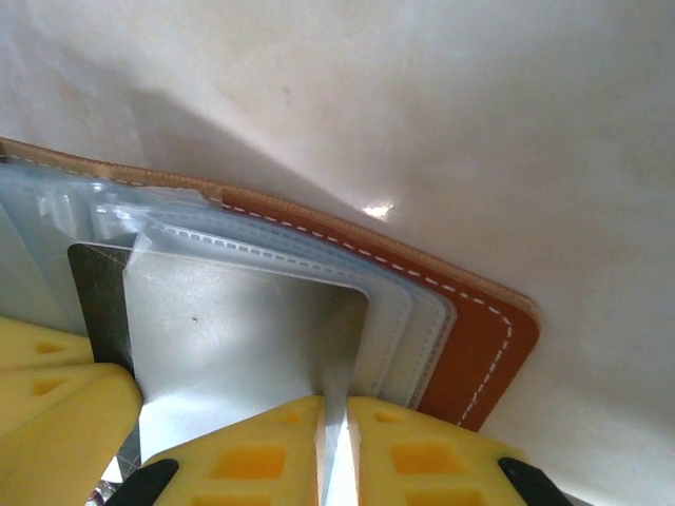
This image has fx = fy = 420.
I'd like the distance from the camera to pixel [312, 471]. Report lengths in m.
about 0.063 m
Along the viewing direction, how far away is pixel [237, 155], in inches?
about 3.1 in
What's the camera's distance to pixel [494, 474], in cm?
about 5.9 cm
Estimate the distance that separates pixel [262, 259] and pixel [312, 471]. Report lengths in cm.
about 3.5 cm
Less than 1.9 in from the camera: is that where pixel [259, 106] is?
no
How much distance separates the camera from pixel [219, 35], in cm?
about 6.6 cm
